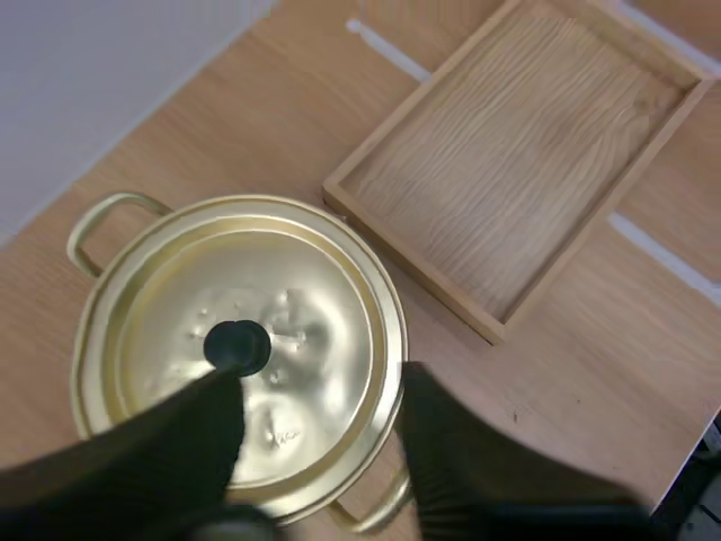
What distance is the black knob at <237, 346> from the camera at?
226 millimeters
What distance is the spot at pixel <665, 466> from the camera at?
289 millimeters
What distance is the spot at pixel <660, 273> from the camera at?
326 millimeters
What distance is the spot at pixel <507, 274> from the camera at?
326 millimeters
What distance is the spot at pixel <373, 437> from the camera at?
231 millimeters
